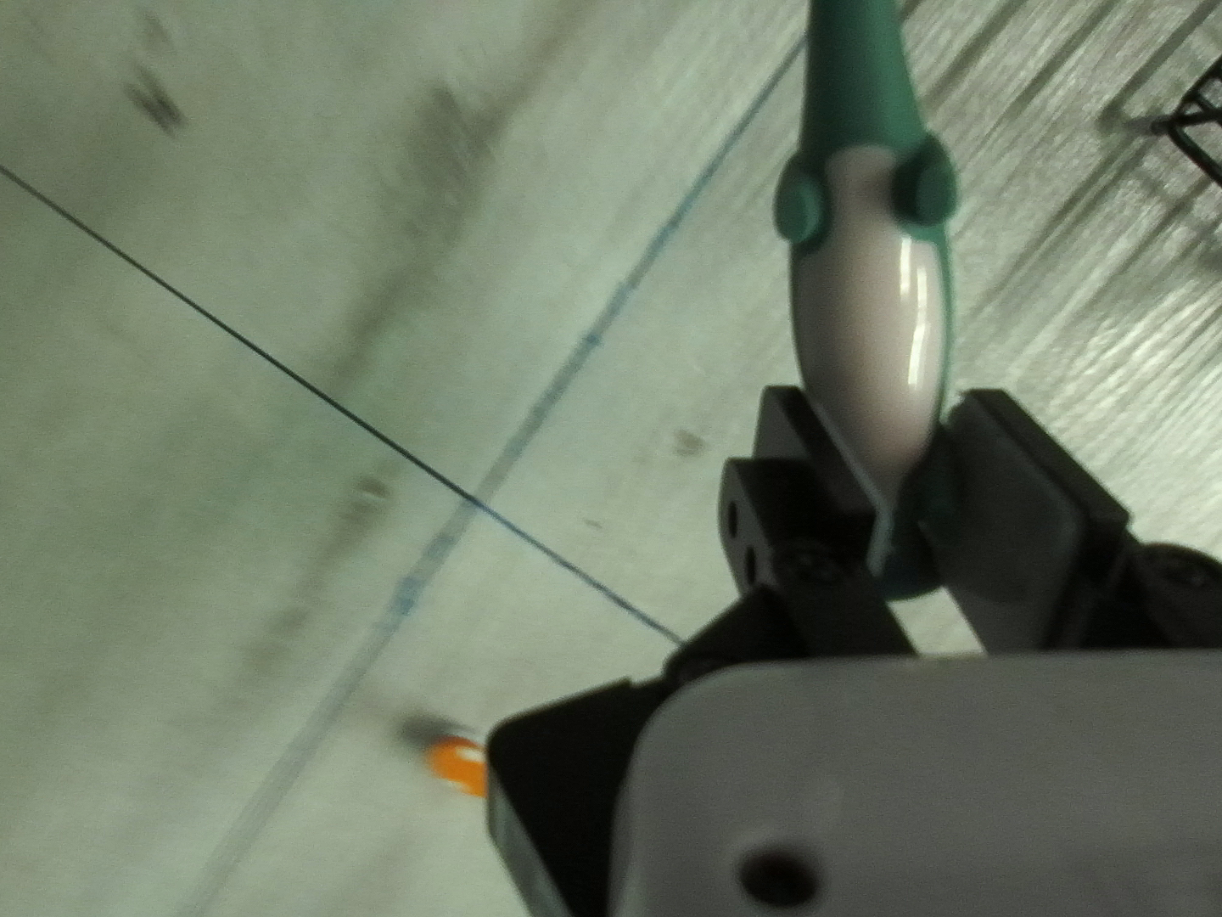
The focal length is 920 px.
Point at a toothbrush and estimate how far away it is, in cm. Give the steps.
Position in the image: (865, 189)
Edge pixels: (792, 283), (951, 290)
Span in the image = √((951 - 792)² + (290 - 283)²) = 159 px
Physical span ≈ 2.4 cm
Distance = focal length · physical span / span in the image = 920 · 2.4 / 159 = 13.9 cm
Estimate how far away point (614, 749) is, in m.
0.099
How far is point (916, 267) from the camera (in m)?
0.142
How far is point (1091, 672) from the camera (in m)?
0.080
